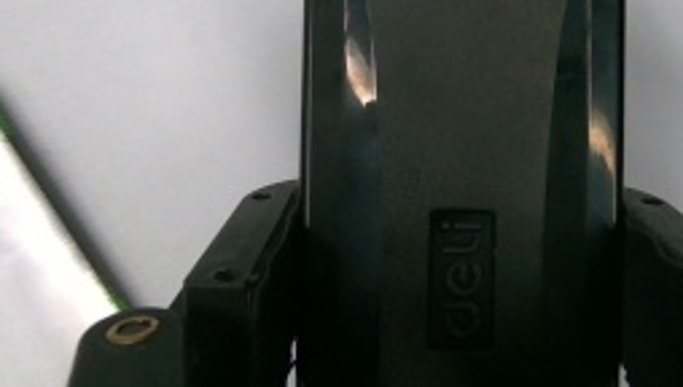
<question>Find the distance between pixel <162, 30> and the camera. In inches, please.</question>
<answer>6.2 in</answer>
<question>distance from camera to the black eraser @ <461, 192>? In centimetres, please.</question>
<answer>7.5 cm</answer>
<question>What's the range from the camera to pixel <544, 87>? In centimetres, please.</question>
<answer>7.4 cm</answer>
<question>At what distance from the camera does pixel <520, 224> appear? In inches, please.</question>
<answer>2.9 in</answer>
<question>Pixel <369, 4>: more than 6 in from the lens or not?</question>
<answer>no</answer>
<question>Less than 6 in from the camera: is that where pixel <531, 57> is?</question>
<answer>yes</answer>
